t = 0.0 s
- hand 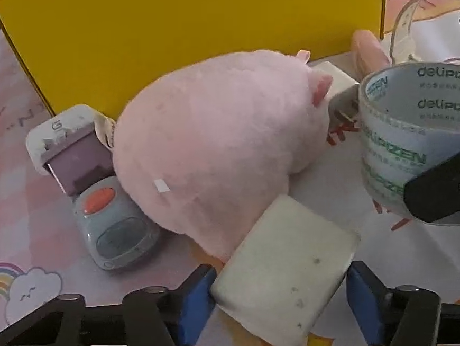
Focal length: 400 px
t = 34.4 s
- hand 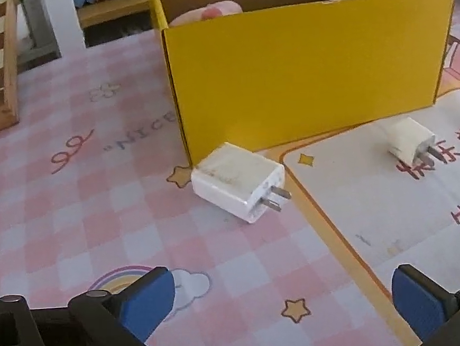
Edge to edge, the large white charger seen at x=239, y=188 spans 6.3 cm.
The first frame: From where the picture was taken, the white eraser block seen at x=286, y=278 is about 14.5 cm away.
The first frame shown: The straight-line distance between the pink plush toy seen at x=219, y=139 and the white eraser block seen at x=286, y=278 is 5.8 cm.
